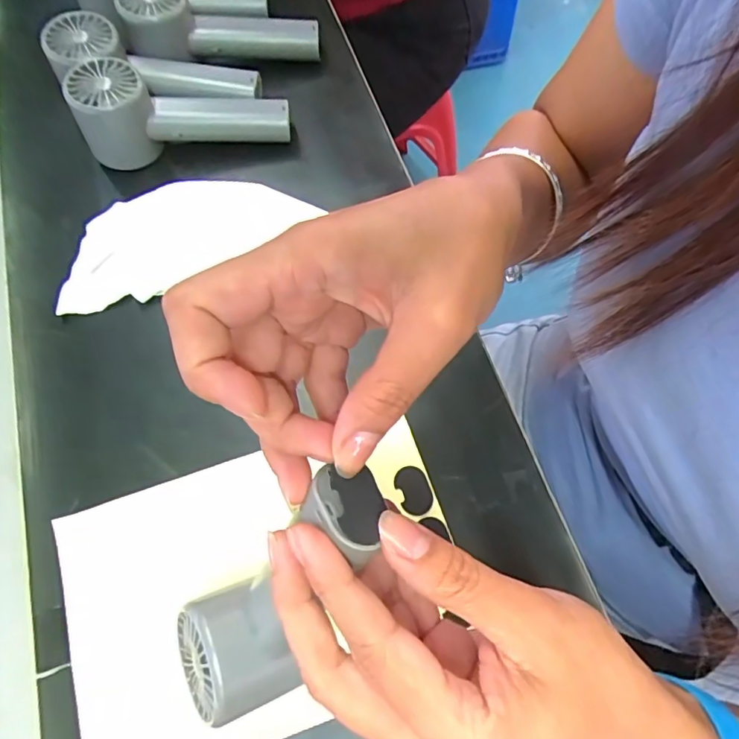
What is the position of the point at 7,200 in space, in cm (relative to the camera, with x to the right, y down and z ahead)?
(-28.0, -13.1, 40.2)

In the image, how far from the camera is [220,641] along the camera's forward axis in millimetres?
234

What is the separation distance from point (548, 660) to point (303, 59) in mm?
469

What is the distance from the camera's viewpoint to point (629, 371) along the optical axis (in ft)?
0.71

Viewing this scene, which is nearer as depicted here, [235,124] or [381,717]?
[381,717]

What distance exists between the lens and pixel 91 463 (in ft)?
1.06

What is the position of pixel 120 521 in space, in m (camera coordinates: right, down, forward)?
(-0.150, 0.092, 0.314)

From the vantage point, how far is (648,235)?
20.1cm

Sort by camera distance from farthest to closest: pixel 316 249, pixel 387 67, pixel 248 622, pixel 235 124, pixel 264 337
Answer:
1. pixel 387 67
2. pixel 235 124
3. pixel 248 622
4. pixel 264 337
5. pixel 316 249

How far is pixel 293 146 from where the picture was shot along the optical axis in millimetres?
423

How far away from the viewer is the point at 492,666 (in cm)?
16.1

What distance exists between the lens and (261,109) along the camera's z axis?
39.8 centimetres

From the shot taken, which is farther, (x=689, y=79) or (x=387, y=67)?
(x=387, y=67)

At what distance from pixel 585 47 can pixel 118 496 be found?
0.38 meters

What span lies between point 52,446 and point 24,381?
52 millimetres

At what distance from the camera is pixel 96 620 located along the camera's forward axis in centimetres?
29.4

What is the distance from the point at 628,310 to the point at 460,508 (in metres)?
0.16

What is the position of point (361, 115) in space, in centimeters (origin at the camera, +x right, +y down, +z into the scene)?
(-0.6, -20.9, 42.7)

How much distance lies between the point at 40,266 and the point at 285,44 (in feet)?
0.87

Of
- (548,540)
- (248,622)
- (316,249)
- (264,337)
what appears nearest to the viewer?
(316,249)

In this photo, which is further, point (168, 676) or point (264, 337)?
point (168, 676)

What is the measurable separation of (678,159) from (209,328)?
0.18 metres

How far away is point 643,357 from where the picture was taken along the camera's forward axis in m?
0.21
